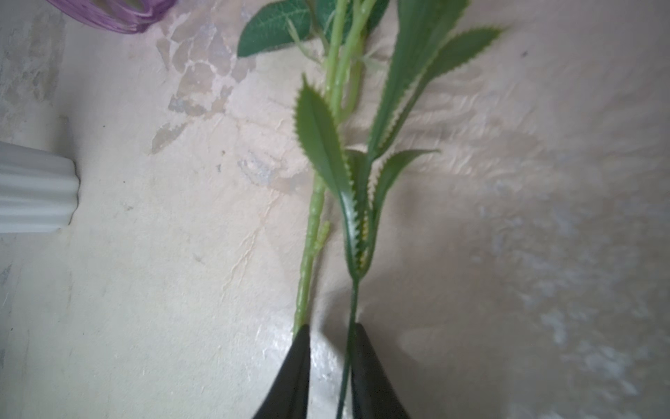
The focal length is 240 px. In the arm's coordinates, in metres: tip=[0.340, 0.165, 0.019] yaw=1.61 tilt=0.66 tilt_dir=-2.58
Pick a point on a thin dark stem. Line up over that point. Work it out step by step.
Thin dark stem: at (352, 301)
Where the gripper would land: (340, 332)
Gap right in the picture ≈ 0.009 m
Gap up in the picture ≈ 0.016 m
Picture right, in the arm's axes = (cos(yaw), sin(yaw)) = (cos(1.61), sin(1.61)) = (-0.039, 0.999)
Picture up, in the arm's axes = (-sin(yaw), cos(yaw)) = (-0.999, -0.039)
Move = gap right * picture right + gap up * picture up = 0.009 * (-0.039, 0.999) + 0.016 * (-0.999, -0.039) = (-0.016, 0.008) m
Target = tip + move = (0.340, 0.165) + (-0.016, 0.008) = (0.324, 0.173) m
Length of the move = sqrt((-0.016)^2 + 0.008^2) = 0.018 m
Lined up to begin with (within 0.02 m)? 0.018 < 0.02, so yes
